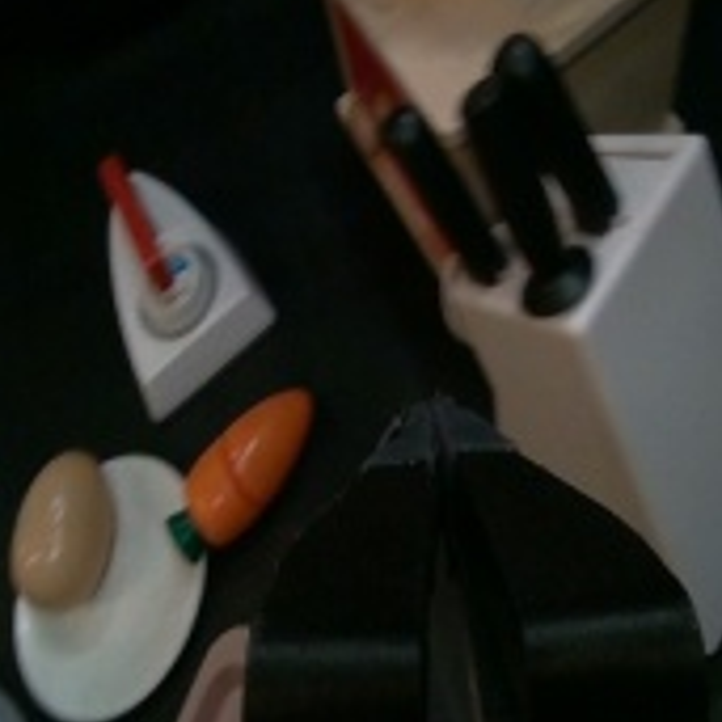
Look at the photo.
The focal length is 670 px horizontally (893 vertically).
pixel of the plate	column 137, row 635
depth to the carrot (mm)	304
